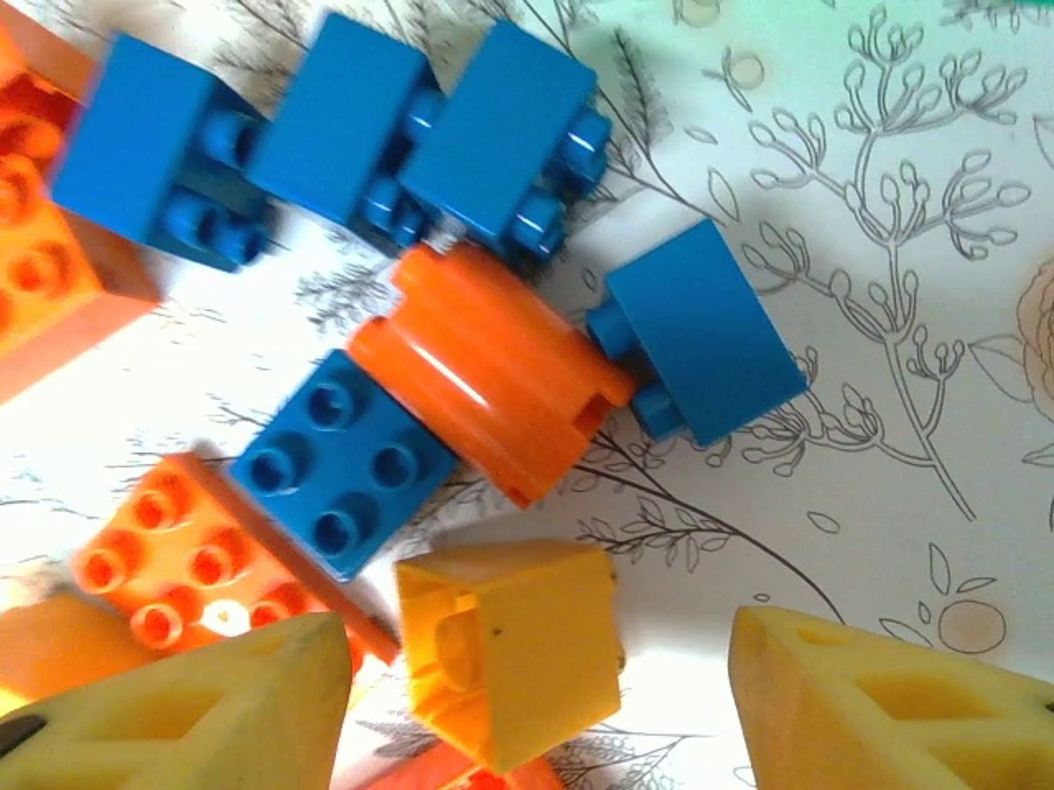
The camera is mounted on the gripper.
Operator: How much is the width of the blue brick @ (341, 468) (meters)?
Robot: 0.030 meters
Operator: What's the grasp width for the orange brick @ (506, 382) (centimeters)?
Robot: 2.9 centimeters
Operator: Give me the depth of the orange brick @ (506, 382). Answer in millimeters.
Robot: 105 millimeters
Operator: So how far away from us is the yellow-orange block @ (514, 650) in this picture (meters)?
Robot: 0.107 meters
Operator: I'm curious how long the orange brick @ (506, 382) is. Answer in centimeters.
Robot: 4.1 centimeters
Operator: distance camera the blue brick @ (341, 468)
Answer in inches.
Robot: 4.6 inches
